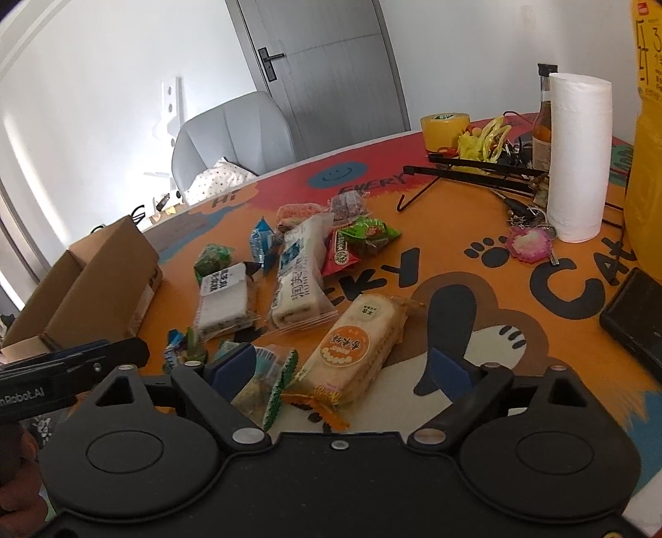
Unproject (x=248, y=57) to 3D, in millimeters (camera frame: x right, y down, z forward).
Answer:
(-568, -1335, 1508)

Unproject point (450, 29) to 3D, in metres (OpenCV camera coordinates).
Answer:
(0.424, -0.935, 0.853)

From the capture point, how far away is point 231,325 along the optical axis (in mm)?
252

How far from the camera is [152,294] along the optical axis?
34.6 cm

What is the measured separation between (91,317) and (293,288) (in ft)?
0.684

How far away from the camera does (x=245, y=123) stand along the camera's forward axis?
101.4 centimetres

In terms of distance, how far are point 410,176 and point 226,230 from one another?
0.277 m

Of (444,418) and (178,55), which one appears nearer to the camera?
(444,418)

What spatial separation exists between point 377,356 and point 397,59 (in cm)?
199.3

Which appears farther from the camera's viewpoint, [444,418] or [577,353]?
[577,353]

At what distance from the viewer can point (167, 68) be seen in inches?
56.48

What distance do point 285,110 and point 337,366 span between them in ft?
6.439

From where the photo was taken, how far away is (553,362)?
158mm

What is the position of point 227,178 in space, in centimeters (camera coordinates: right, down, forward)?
(-39.6, -33.1, 100.2)

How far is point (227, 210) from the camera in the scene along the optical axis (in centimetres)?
49.6

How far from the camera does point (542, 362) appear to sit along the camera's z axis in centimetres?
16.1

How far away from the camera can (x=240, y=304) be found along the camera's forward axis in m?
0.256

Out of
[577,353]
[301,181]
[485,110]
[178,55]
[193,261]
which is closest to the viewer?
[577,353]

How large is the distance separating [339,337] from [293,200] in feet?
0.969

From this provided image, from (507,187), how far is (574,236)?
103mm

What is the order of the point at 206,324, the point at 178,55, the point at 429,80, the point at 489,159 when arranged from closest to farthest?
1. the point at 206,324
2. the point at 489,159
3. the point at 429,80
4. the point at 178,55

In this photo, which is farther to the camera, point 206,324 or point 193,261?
point 193,261

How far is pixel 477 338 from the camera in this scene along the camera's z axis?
0.630 feet
